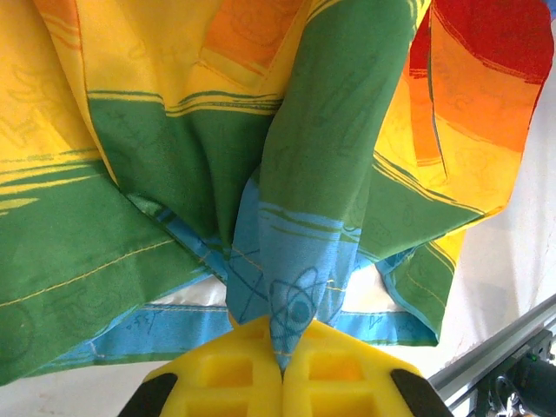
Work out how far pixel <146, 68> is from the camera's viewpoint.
Approx. 0.113m.

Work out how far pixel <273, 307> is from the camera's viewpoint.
Approx. 0.071m.

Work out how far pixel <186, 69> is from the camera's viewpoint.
Approx. 0.118m.

